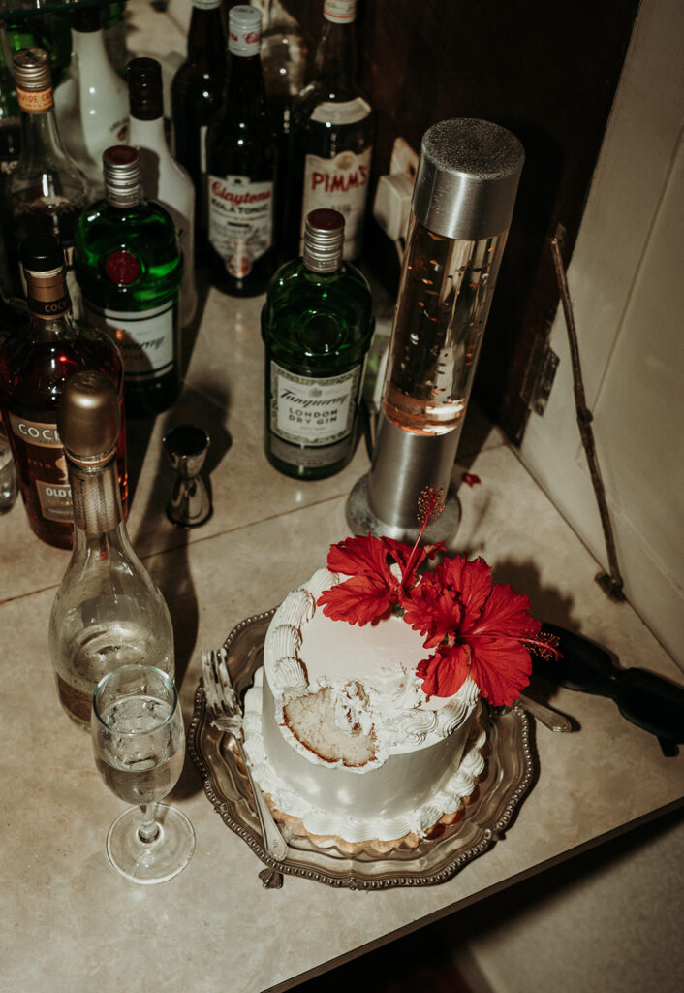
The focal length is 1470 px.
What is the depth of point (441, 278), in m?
1.139
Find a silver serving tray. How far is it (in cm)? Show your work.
Position in the image: (360, 868)
Endpoints: (188, 749), (507, 826)
Apparent size = √((507 - 188)² + (826 - 749)²) = 328 px
Physical size ≈ 25.4 cm
Depth = focal length · physical size / apparent size = 1470 · 25.4 / 328 = 113.8 cm
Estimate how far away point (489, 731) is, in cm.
119.0
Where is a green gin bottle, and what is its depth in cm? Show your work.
Position in the image: (132, 282)
Endpoints: (112, 147), (154, 413)
Apparent size = √((154 - 112)² + (413 - 147)²) = 269 px
Physical size ≈ 23.9 cm
Depth = focal length · physical size / apparent size = 1470 · 23.9 / 269 = 130.6 cm
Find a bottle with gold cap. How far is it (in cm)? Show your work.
Position in the image: (101, 560)
Endpoints: (88, 372), (88, 724)
Apparent size = 724 - 372 = 352 px
Physical size ≈ 27.9 cm
Depth = focal length · physical size / apparent size = 1470 · 27.9 / 352 = 116.5 cm
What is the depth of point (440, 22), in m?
1.375
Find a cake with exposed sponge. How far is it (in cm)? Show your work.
Position in the image: (381, 693)
Endpoints: (304, 833), (455, 560)
Apparent size = √((455 - 304)² + (833 - 560)²) = 312 px
Physical size ≈ 23.1 cm
Depth = focal length · physical size / apparent size = 1470 · 23.1 / 312 = 108.8 cm
